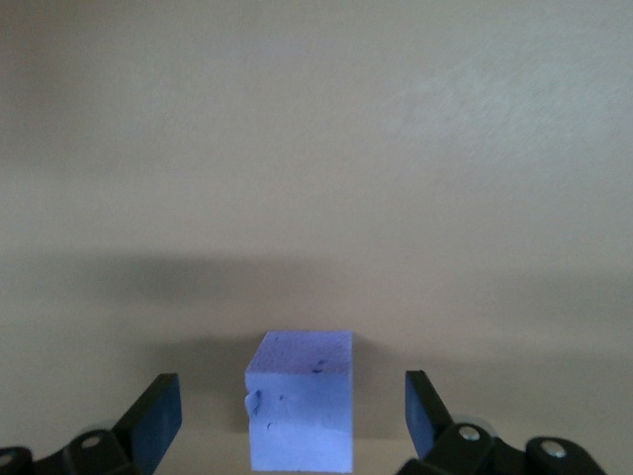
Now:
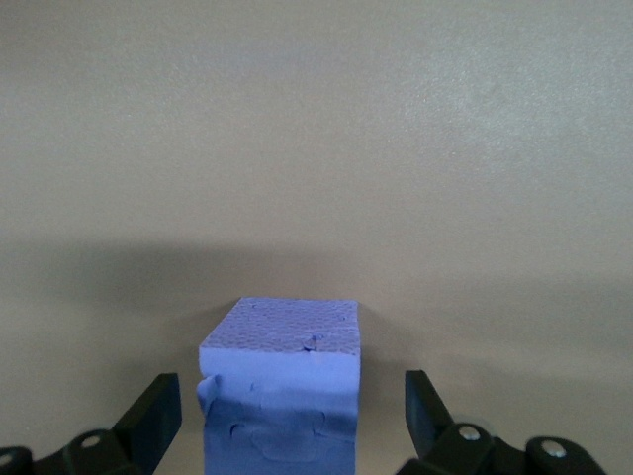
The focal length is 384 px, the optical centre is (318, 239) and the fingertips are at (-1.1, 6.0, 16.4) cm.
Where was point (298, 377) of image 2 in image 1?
[311, 390]
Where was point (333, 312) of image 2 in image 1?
[334, 341]
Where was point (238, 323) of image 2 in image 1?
[268, 352]
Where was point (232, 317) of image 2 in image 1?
[263, 348]
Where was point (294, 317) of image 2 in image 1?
[306, 346]
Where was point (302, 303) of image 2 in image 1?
[311, 335]
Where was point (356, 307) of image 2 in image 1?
[351, 336]
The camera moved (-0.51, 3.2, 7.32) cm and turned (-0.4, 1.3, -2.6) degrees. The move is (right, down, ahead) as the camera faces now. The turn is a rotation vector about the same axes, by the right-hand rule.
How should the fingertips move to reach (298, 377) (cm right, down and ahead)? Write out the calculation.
Same point in image 1: (311, 390)
Lens distortion: small, but the parallax is too slight for a reliable depth
Depth: about 12.7 cm
Right of the camera = (x - centre x) * depth / focal length = (298 - 318) * 12.7 / 384 = -0.7 cm
Down from the camera = (y - centre y) * depth / focal length = (377 - 239) * 12.7 / 384 = 4.6 cm
From the fingertips = (right, down, depth) - fingertips = (-0.7, 4.6, 12.7) - (-1.1, 6.0, 16.4) = (0.4, -1.4, -3.7) cm
Between the fingers? maybe
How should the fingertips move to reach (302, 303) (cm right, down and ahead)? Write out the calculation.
Same point in image 1: (311, 335)
Lens distortion: small
With the camera's turn undone = (311, 335) rotated by (0.4, -1.3, 2.6) degrees = (298, 332)
Disparity in y = 332 - 303 = 29 px
Pixels from centre = 332 - 239 = 93 px
Depth = (focal length * move down - pixels from centre * move ahead) / disparity = (384 * 3.2 - 93 * 7.32) / 29 = (1228.8 - 680.76) / 29 = 548.04 / 29 = 18.9 cm
Right of the camera = (x - centre x) * depth / focal length = (302 - 318) * 18.9 / 384 = -0.8 cm
Down from the camera = (y - centre y) * depth / focal length = (303 - 239) * 18.9 / 384 = 3.1 cm
From the fingertips = (right, down, depth) - fingertips = (-0.8, 3.1, 18.9) - (-1.1, 6.0, 16.4) = (0.3, -2.9, 2.5) cm
Between the fingers? no
